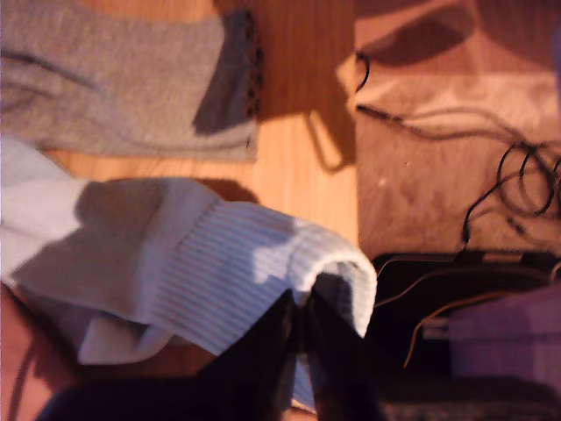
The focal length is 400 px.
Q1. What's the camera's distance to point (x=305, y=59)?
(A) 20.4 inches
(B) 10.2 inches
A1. B

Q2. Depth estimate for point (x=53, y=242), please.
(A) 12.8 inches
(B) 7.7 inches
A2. B

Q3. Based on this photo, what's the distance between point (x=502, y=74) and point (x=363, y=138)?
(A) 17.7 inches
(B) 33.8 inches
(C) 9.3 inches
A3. A

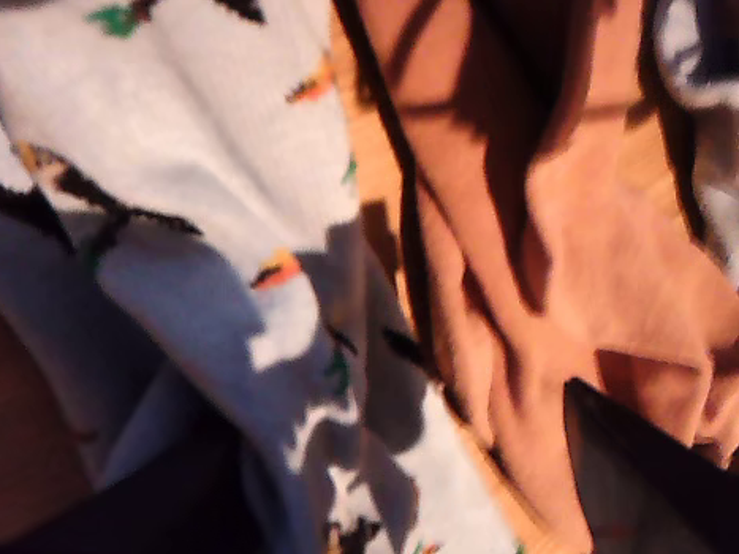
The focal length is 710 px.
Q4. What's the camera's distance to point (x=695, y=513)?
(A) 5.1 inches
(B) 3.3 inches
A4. B

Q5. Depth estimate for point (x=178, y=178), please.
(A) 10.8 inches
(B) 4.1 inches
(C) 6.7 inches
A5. B

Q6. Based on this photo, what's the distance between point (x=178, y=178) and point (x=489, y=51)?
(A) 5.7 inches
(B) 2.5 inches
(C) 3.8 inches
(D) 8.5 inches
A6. C

